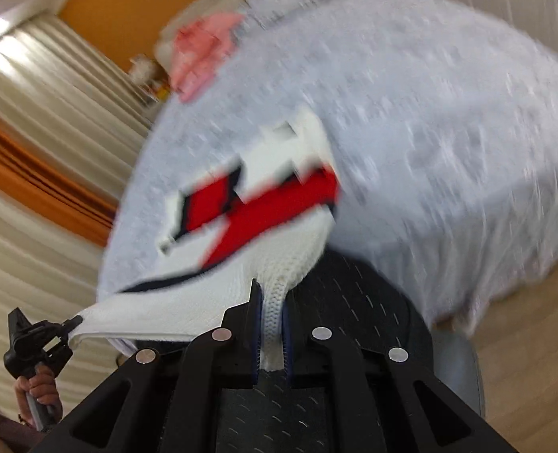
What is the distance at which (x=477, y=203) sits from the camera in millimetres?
254

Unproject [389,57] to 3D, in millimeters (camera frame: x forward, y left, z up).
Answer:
(477, -287, 432)

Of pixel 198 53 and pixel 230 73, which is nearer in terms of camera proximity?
pixel 230 73

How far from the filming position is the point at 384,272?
0.961 feet

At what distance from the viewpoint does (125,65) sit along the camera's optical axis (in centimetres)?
179.5

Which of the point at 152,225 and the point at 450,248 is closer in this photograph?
the point at 450,248

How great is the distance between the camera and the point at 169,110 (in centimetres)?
130.8

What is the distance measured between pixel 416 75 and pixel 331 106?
0.704 feet

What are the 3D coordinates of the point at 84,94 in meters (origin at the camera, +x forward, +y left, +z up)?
(1.373, 1.630, 1.116)

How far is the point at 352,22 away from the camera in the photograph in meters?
0.689

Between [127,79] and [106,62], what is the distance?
1.103 feet

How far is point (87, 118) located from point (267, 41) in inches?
60.10

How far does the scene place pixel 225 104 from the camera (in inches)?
32.73

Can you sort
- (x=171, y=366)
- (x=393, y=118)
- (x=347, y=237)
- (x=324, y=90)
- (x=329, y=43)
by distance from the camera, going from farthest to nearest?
(x=329, y=43) → (x=324, y=90) → (x=393, y=118) → (x=347, y=237) → (x=171, y=366)

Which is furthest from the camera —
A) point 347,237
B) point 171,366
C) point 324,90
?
point 324,90

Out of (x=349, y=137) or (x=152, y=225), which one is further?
(x=152, y=225)

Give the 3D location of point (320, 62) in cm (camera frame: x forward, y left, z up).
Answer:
(62.5, -13.0, 49.8)

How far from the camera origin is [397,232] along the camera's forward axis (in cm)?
30.6

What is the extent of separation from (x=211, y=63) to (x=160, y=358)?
1627 mm

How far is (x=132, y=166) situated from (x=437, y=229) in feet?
6.917

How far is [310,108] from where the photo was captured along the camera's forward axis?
53.3cm

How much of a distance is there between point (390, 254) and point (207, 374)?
0.294m

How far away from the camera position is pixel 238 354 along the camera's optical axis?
71mm
